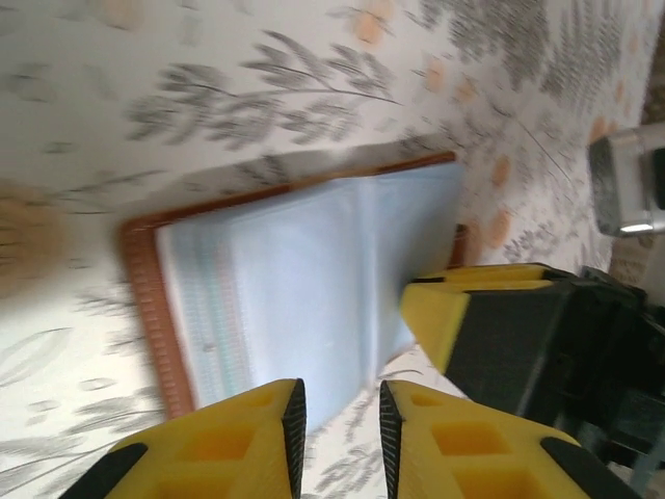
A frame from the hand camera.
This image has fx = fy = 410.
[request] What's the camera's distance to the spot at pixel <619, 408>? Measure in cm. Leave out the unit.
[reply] 12.8
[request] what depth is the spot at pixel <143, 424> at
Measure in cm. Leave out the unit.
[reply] 13.0
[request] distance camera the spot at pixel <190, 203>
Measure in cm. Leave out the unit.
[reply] 12.4
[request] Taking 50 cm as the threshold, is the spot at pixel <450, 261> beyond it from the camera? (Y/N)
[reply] N
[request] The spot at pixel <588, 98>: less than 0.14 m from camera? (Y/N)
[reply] N
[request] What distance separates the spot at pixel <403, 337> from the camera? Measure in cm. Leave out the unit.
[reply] 21.2
